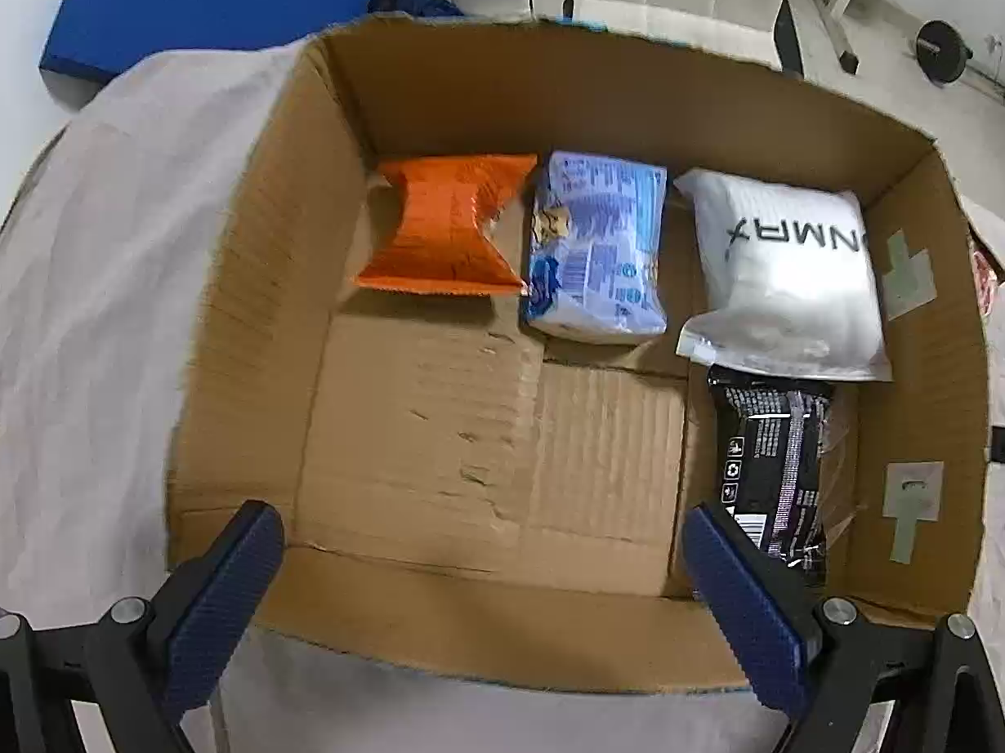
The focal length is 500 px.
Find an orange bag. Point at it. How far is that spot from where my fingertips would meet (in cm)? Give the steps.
Where the fingertips would meet: pixel (479, 489), depth ≈ 13.1 cm
Orange bag: pixel (438, 252), depth ≈ 22.7 cm
Forward = object depth - fingertip depth = 22.7 - 13.1 = 9.6 cm
Right of the fingertips ≈ -1.9 cm
Down from the fingertips ≈ -8.3 cm
Straight-line distance = √(forward² + right² + down²) = √(9.6² + (-1.9)² + (-8.3)²) = 12.8 cm
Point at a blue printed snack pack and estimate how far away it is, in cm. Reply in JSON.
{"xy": [592, 274], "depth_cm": 23.1}
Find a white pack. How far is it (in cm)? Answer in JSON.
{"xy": [783, 256], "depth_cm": 20.1}
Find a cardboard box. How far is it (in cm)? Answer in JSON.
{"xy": [479, 488], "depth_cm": 24.5}
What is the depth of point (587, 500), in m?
0.241
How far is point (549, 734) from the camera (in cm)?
21.0
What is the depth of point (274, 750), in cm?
21.1
